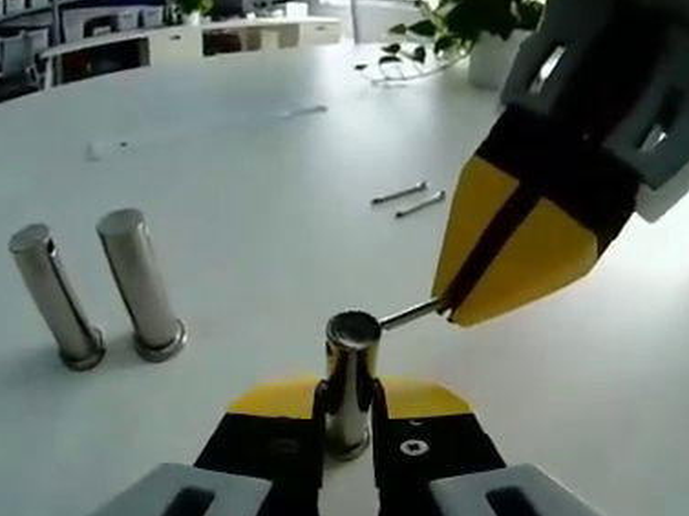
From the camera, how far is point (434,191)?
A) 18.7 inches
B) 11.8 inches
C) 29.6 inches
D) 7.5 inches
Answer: B) 11.8 inches
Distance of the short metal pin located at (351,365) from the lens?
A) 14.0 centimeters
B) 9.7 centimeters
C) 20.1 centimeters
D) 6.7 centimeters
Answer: B) 9.7 centimeters
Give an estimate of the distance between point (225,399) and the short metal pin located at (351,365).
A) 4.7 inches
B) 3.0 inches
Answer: B) 3.0 inches
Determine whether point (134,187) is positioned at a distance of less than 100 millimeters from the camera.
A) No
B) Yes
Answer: A) No
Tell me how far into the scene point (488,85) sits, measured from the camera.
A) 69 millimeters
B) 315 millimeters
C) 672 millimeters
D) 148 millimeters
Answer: C) 672 millimeters
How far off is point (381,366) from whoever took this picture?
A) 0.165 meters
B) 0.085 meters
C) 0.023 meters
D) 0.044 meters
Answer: A) 0.165 meters
